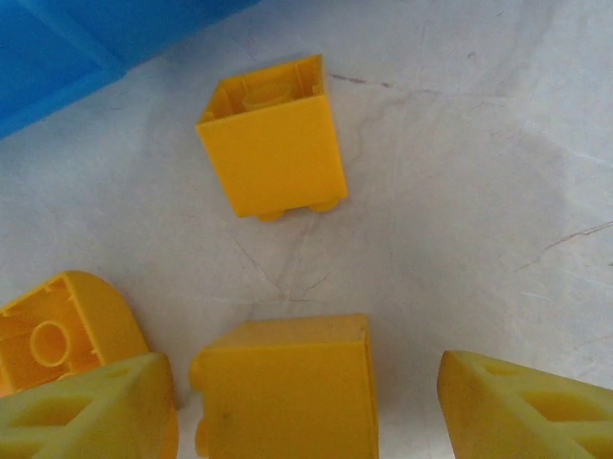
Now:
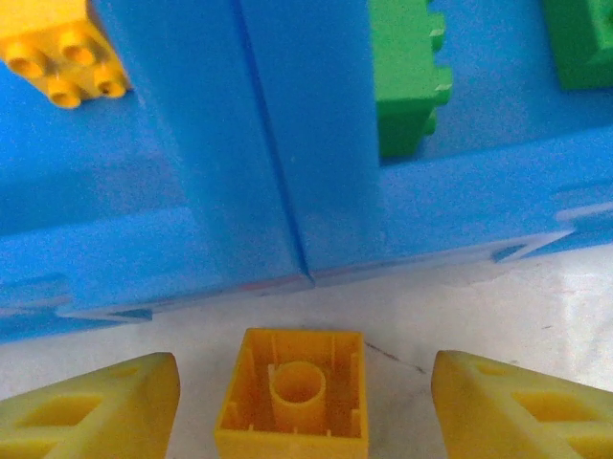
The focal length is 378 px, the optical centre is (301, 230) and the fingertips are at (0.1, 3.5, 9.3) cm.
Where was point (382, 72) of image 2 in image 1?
out of view
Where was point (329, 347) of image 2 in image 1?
[294, 73]
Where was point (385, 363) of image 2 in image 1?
[351, 88]
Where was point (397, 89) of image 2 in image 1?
out of view
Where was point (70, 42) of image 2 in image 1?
out of view
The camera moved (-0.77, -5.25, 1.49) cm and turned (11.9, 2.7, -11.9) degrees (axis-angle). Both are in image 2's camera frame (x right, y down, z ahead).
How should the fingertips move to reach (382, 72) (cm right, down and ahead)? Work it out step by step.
Match in image 1: out of view, so can't triangulate
Depth by eye: about 8.9 cm
Right of the camera = (x - centre x) * depth / focal length = (382 - 301) * 8.9 / 378 = 1.9 cm
Down from the camera = (y - centre y) * depth / focal length = (72 - 230) * 8.9 / 378 = -3.7 cm
Offset = (right, down, depth) - fingertips = (1.9, -3.7, 8.9) - (0.1, 3.5, 9.3) = (1.8, -7.2, -0.4) cm
Between the fingers? no
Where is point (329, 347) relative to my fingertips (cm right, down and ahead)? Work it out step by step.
Match in image 1: (294, 73)
Lens distortion: small
With the camera's turn undone = (294, 73) rotated by (-11.9, -2.7, 11.9) degrees = (300, 158)
Shift in y = 158 - 347 = -189 px
Pixels from centre = 158 - 230 = -72 px
Depth = (focal length * move down - pixels from centre * move ahead) / shift = (378 * (-5.25) - (-72) * 1.49) / (-189) = (-1984.5 - (-107.28)) / (-189) = -1877.22 / (-189) = 9.9 cm
Right of the camera = (x - centre x) * depth / focal length = (329 - 301) * 9.9 / 378 = 0.7 cm
Down from the camera = (y - centre y) * depth / focal length = (347 - 230) * 9.9 / 378 = 3.1 cm
Offset = (right, down, depth) - fingertips = (0.7, 3.1, 9.9) - (0.1, 3.5, 9.3) = (0.6, -0.4, 0.6) cm
Between the fingers? maybe
